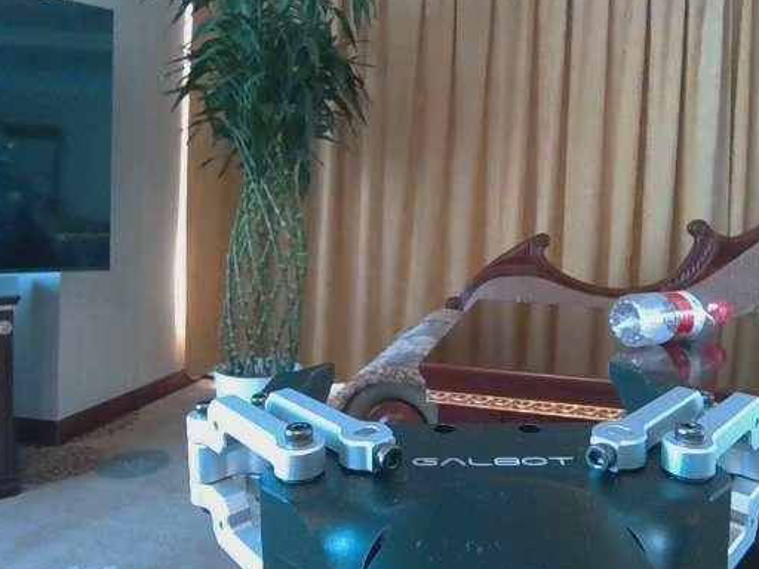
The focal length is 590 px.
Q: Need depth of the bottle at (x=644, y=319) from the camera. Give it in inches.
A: 27.3 inches
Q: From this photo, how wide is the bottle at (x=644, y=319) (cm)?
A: 6.0 centimeters
